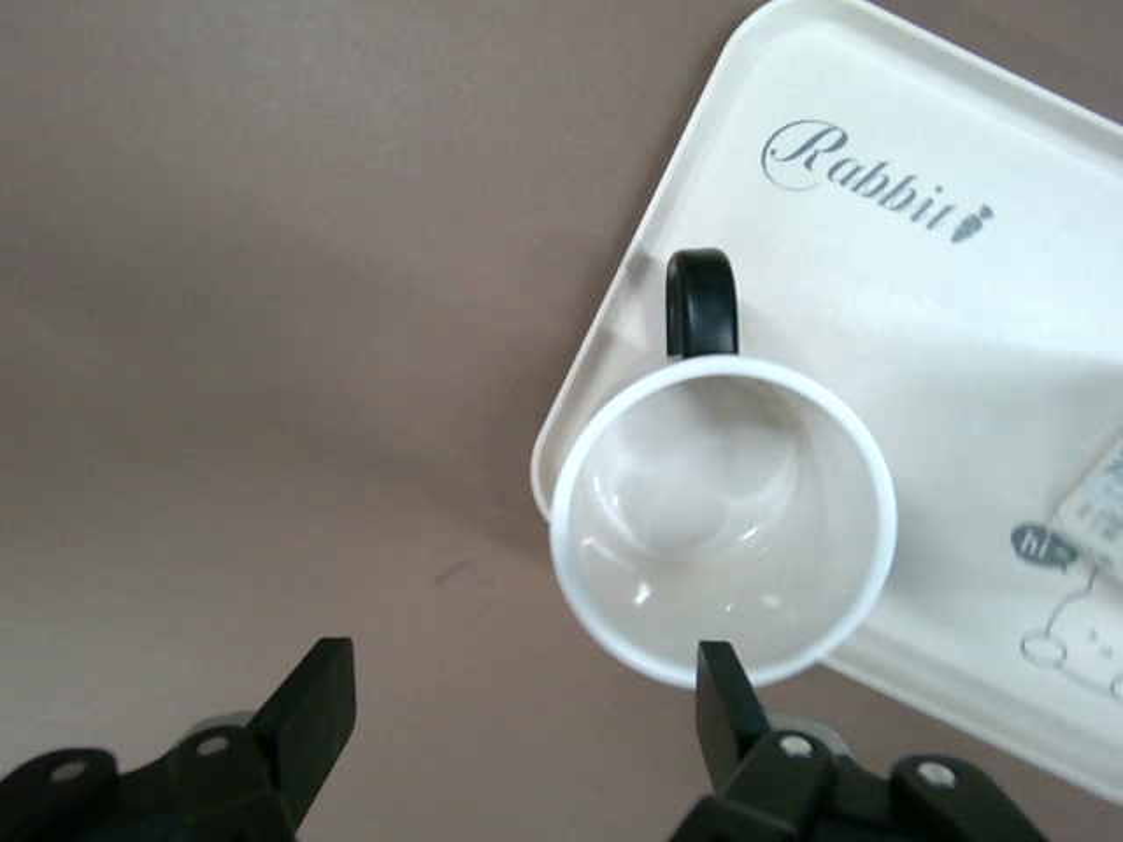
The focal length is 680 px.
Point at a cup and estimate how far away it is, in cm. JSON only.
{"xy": [723, 509], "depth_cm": 27.2}
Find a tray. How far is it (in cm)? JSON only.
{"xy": [909, 206], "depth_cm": 25.1}
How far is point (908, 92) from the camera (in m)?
0.24
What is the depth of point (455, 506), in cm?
28.1
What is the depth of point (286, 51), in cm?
25.4
